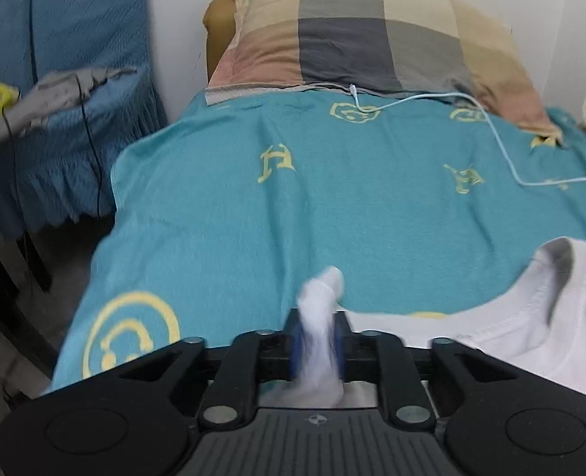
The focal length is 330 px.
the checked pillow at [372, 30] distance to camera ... 20.2 inches
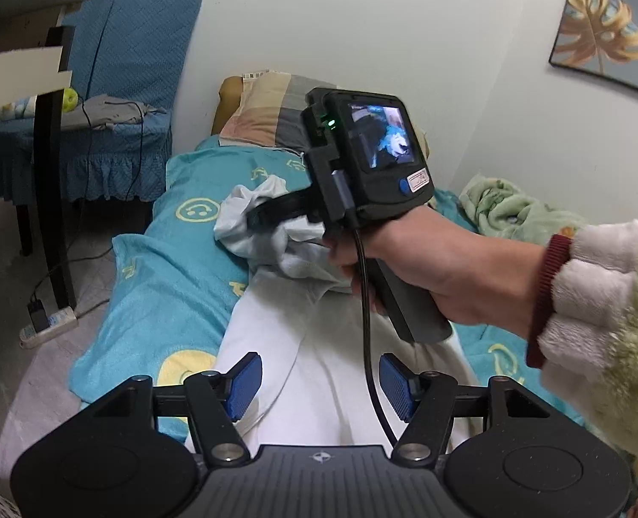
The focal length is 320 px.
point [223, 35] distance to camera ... 38.5 inches
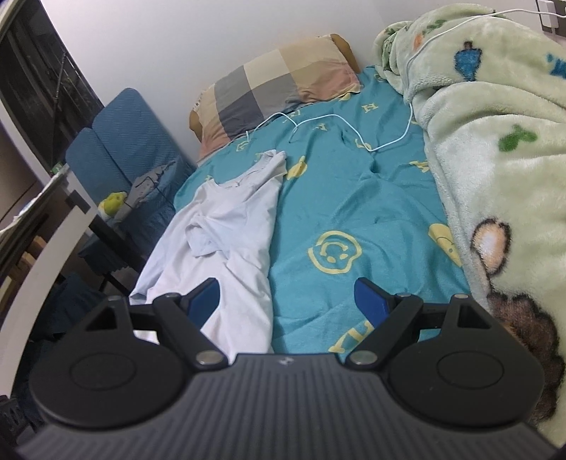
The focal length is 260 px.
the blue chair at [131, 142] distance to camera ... 50.0 inches
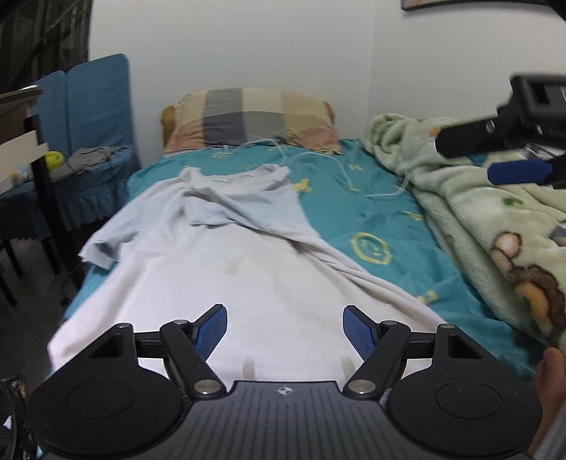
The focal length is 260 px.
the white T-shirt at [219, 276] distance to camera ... 13.0 inches
